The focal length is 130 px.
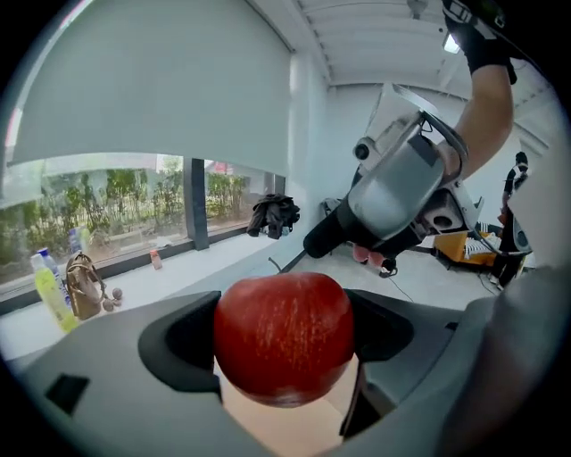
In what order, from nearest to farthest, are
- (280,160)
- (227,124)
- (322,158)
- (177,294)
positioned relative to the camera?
1. (177,294)
2. (227,124)
3. (280,160)
4. (322,158)

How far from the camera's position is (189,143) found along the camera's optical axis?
0.53 meters

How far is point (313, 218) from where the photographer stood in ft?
5.94

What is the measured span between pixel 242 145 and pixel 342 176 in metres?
1.95

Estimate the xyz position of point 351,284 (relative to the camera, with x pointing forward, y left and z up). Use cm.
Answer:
(116.1, -62.6, -54.1)

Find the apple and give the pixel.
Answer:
(284, 335)

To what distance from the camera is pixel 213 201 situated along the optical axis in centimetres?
93.3

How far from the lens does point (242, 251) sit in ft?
2.61

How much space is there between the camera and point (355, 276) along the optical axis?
50.88 inches

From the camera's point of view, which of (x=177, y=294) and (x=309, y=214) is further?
(x=309, y=214)

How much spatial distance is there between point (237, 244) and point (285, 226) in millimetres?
437

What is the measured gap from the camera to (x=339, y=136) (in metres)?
2.08

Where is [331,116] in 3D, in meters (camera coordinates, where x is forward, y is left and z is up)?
(2.034, -0.860, 2.092)

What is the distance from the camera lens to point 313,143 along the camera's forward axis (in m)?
1.44

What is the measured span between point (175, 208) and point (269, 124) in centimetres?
104.4

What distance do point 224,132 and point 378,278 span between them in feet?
6.09

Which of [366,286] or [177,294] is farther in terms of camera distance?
[366,286]

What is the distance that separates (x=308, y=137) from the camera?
130.8cm
